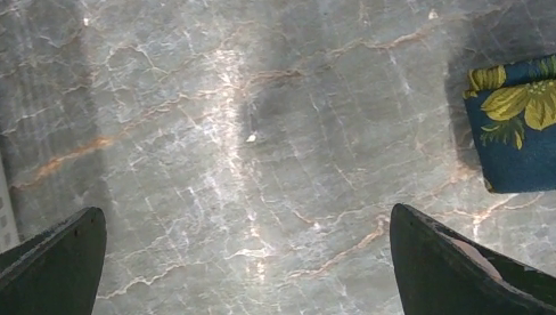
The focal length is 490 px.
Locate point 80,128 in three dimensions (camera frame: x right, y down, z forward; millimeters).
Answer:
(-110, -16, 268)

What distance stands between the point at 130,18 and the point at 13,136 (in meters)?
0.10

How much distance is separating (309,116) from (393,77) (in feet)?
0.15

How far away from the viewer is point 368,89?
0.25m

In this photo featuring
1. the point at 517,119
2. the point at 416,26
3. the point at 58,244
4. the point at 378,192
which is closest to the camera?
the point at 58,244

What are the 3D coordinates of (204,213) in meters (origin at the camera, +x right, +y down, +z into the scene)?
(-0.041, 0.031, 0.272)

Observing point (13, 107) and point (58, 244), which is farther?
point (13, 107)

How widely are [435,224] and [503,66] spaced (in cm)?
12.5

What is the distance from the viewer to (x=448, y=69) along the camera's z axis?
0.24 metres

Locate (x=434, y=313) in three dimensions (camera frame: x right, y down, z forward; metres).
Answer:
(0.035, 0.035, 0.113)

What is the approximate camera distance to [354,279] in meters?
0.27

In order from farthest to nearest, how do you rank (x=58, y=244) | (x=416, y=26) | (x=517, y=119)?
(x=416, y=26)
(x=517, y=119)
(x=58, y=244)

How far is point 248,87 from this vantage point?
0.828 feet

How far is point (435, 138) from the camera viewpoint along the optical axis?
24.9 cm

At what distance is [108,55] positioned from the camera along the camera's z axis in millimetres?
256

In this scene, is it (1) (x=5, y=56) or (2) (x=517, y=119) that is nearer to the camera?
(2) (x=517, y=119)

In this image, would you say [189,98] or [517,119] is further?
[189,98]

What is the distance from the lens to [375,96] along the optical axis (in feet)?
0.81

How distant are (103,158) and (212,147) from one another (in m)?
0.06

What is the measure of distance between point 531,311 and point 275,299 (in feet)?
0.70

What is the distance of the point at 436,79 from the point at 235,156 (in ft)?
0.35

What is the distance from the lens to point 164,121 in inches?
10.30

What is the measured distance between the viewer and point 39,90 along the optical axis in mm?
265
